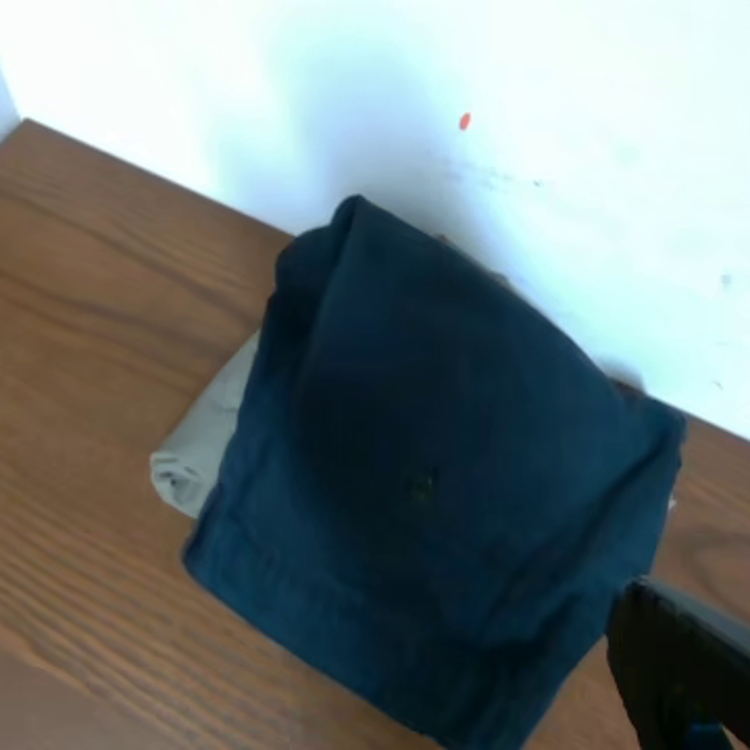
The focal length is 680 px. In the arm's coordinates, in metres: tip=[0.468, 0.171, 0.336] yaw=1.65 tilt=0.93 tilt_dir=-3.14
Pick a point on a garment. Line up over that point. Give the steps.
Garment: at (426, 534)
Going straight down, the gripper lands at: (232, 696)
Offset right in the picture ≈ 0.102 m
Offset up in the picture ≈ 0.081 m
Picture right, in the arm's axes = (cos(yaw), sin(yaw)) = (cos(1.65), sin(1.65)) = (-0.079, 0.997)
Picture up, in the arm's axes = (-sin(yaw), cos(yaw)) = (-0.997, -0.079)
Move = offset right × picture right + offset up × picture up = 0.102 × (-0.079, 0.997) + 0.081 × (-0.997, -0.079) = (-0.089, 0.095) m
New position = tip + move = (0.468, 0.171) + (-0.089, 0.095) = (0.379, 0.266) m
Distance to move = √((-0.089)² + 0.095²) = 0.130 m
Lined up before moving (within 0.02 m)? 0.130 ≥ 0.02, so no
